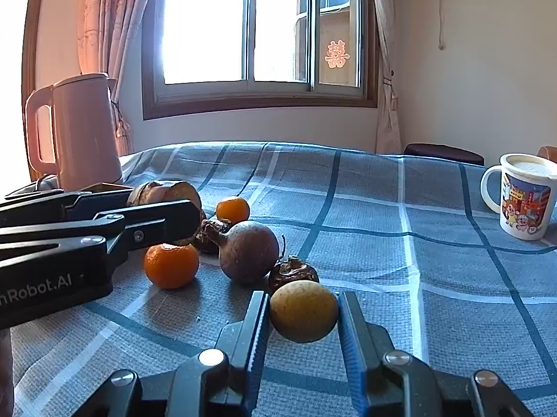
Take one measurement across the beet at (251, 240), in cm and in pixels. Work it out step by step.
Physical size ≈ 4.6 cm
Endpoints: (219, 256), (271, 231)
Size in the image = √((271 - 219)² + (256 - 231)²) = 58 px
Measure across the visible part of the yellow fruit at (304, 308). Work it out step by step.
Physical size ≈ 2.4 cm
Endpoints: (304, 280), (304, 342)
Size in the image = 342 - 280 = 62 px
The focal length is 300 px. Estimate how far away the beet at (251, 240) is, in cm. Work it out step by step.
Depth = focal length × physical size / size in the image = 300 × 4.6 / 58 = 23.8 cm
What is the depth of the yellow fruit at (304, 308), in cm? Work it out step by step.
Depth = focal length × physical size / size in the image = 300 × 2.4 / 62 = 11.6 cm
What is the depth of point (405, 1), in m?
2.007
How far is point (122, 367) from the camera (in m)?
0.147
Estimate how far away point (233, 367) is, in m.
0.074
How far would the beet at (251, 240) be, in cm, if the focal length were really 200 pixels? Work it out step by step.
Depth = focal length × physical size / size in the image = 200 × 4.6 / 58 = 15.9 cm
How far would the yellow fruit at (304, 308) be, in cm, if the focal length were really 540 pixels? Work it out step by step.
Depth = focal length × physical size / size in the image = 540 × 2.4 / 62 = 20.9 cm
